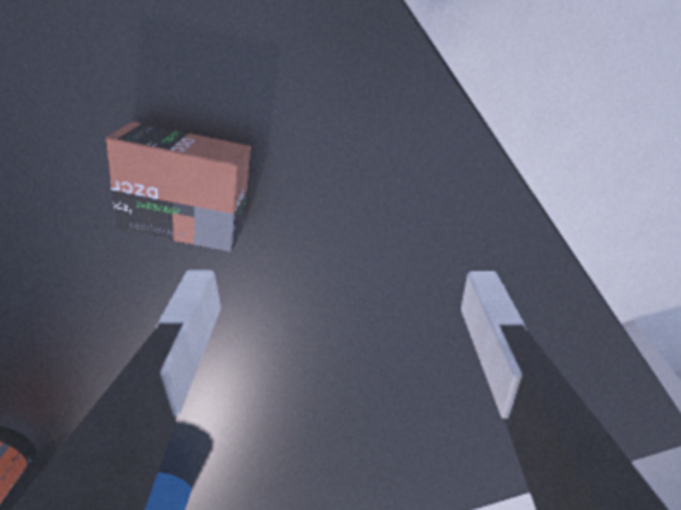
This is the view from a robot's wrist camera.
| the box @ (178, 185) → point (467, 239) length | 0.187 m |
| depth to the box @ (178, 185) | 0.237 m |
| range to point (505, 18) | 0.936 m |
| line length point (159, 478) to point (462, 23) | 1.039 m |
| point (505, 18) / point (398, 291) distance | 0.912 m |
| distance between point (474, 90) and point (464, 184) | 0.892 m |
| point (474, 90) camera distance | 1.029 m |
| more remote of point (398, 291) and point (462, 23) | point (462, 23) |
